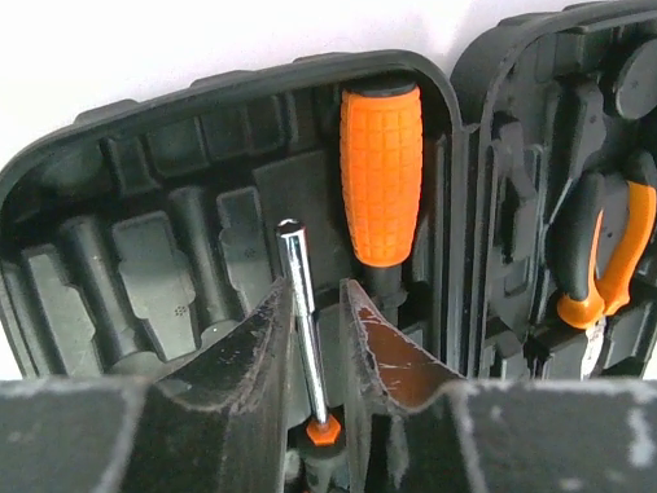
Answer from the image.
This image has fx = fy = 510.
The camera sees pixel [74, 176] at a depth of 0.127 m.
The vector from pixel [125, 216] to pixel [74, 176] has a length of 0.017 m.
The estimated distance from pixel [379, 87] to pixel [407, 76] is 0.010 m.
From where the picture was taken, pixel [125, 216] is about 0.137 m away.
